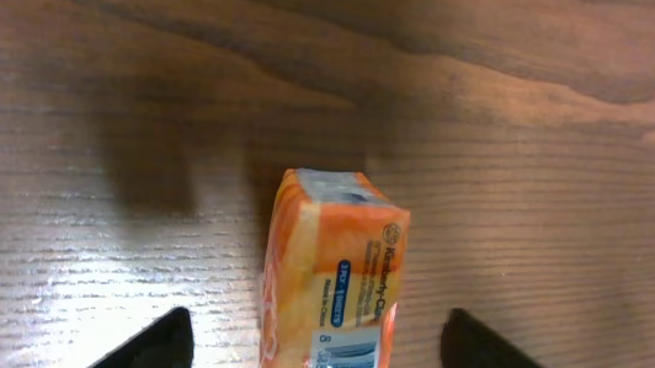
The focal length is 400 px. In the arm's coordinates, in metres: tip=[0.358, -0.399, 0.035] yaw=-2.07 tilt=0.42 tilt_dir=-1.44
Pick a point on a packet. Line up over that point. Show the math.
Packet: pixel (337, 239)
Spot straight below the gripper: (310, 330)
Gap right in the picture: about 0.002 m
Gap up in the picture: about 0.026 m
Picture right, in the arm's axes = (cos(yaw), sin(yaw)) = (cos(-2.07), sin(-2.07)) = (-0.479, -0.878)
Picture up, in the arm's axes = (-sin(yaw), cos(yaw)) = (0.878, -0.479)
Move = gap right * picture right + gap up * picture up = 0.002 * (-0.479, -0.878) + 0.026 * (0.878, -0.479) = (0.022, -0.014) m
Target = tip + move = (0.358, -0.399) + (0.022, -0.014) = (0.380, -0.413) m
Distance to move = sqrt(0.022^2 + (-0.014)^2) = 0.026 m
Lined up before moving (within 0.02 m)? 0.026 >= 0.02, so no
